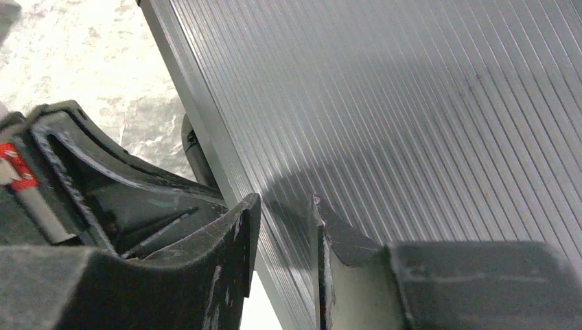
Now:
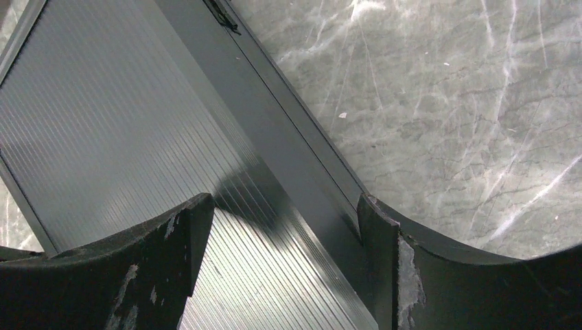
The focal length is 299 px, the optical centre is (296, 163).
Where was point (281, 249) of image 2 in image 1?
out of view
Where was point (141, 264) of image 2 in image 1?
on the gripper
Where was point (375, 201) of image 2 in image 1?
on the gripper
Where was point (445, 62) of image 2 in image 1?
out of view
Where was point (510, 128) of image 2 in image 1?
out of view
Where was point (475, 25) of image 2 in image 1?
out of view
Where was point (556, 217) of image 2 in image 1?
out of view
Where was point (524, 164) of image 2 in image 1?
out of view
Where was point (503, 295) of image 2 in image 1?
on the gripper
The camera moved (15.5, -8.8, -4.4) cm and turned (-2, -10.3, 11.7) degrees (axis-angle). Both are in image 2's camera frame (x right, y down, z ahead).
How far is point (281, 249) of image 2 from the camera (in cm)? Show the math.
Match in image 1: out of view, so can't triangulate
Depth by eye ≈ 14.0 cm
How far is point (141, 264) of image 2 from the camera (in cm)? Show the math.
Match in image 1: it moves with the camera, so can't triangulate
Depth by eye ≈ 8.2 cm
